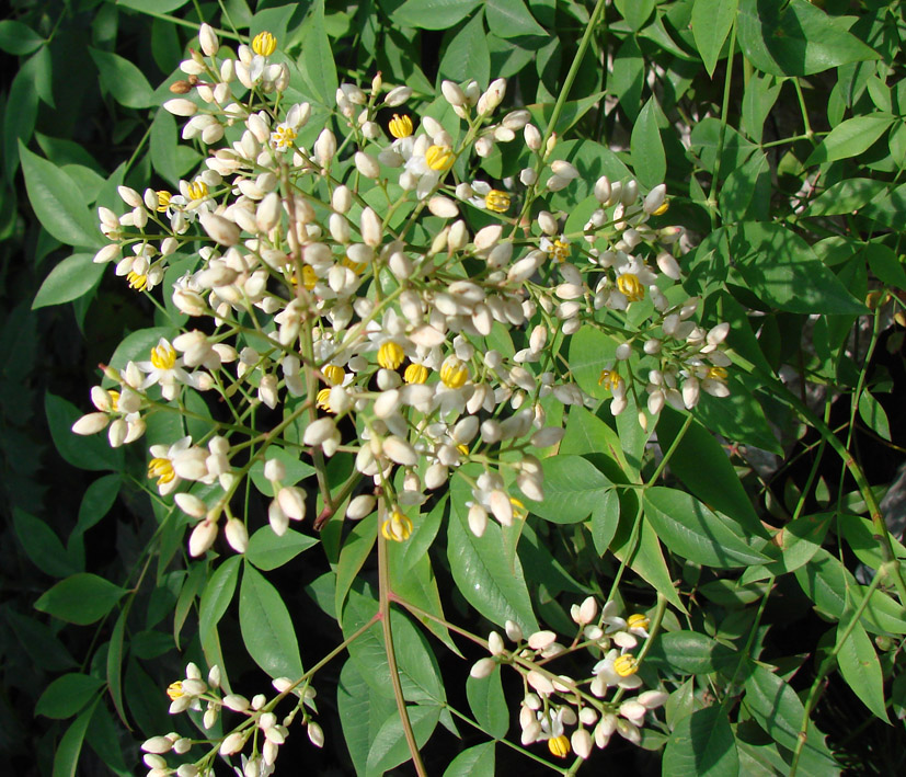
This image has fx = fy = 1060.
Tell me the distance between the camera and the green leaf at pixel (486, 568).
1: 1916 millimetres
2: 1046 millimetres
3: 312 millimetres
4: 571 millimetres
3
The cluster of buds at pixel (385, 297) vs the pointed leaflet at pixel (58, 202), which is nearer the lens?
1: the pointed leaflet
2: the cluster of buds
2
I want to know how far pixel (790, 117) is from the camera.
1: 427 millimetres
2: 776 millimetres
1
